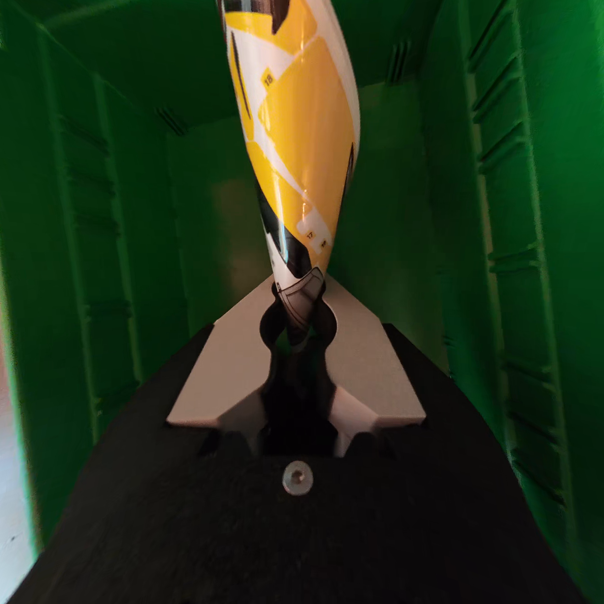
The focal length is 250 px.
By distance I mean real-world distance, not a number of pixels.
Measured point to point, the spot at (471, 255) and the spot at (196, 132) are 20 centimetres apart.
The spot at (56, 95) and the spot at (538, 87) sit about 20 centimetres from each other.
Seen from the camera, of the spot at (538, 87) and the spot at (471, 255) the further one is the spot at (471, 255).
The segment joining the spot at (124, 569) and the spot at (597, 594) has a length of 15 centimetres.
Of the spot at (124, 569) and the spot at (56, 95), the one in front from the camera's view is the spot at (124, 569).
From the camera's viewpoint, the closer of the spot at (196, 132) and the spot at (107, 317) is the spot at (107, 317).
